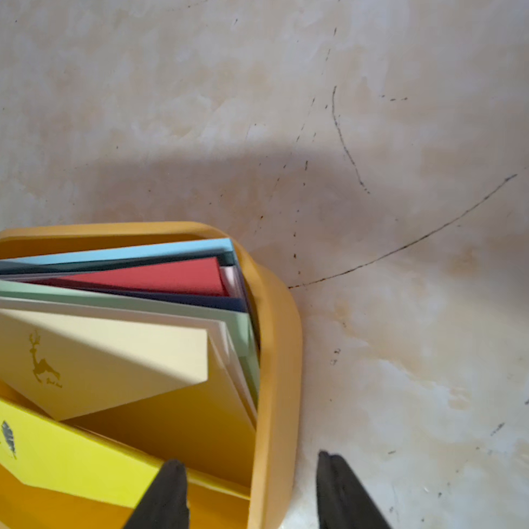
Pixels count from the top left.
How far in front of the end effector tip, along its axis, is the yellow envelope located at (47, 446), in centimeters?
4.9 centimeters

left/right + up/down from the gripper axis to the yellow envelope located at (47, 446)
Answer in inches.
3.6 inches to the left; 2.0 inches down

